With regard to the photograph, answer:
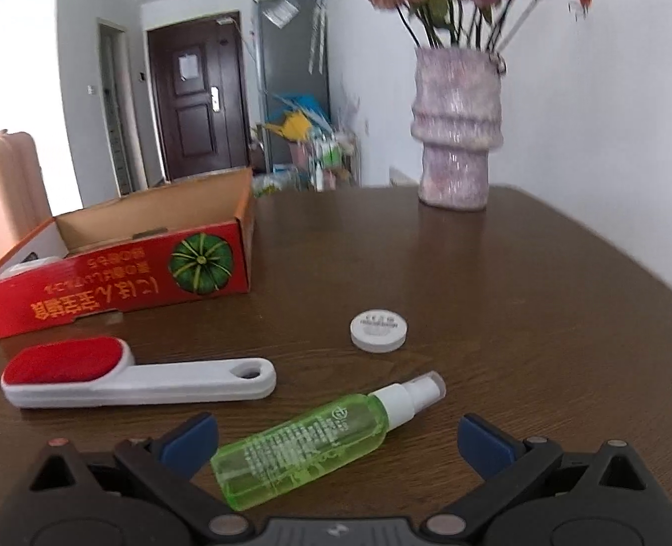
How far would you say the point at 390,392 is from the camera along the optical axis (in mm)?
182

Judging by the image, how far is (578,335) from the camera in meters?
0.26

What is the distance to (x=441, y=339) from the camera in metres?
0.26

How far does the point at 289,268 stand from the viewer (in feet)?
1.21

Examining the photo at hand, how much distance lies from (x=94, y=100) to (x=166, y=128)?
1649mm

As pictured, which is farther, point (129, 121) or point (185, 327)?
point (129, 121)

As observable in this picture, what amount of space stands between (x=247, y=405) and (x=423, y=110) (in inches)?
17.56

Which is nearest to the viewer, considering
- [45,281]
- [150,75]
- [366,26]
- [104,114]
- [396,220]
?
[45,281]

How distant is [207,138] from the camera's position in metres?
4.29

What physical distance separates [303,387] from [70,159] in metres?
2.87

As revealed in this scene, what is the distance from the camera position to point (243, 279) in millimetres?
323

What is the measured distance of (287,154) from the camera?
2.87 metres

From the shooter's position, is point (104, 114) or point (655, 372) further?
point (104, 114)

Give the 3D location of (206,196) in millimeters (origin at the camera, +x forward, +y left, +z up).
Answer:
(495, 181, 112)

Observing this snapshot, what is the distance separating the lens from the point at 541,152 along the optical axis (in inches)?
22.73

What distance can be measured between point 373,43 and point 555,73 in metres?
1.23

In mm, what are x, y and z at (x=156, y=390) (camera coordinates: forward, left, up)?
(202, 111, -69)

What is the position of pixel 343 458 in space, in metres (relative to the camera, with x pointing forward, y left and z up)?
(0.158, -0.004, -0.086)

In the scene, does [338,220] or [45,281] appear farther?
[338,220]

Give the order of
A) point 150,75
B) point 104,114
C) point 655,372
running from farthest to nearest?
point 150,75
point 104,114
point 655,372

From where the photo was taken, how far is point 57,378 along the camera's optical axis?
19.5 cm

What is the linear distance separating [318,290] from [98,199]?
3.10 metres

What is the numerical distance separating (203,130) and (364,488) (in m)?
4.80
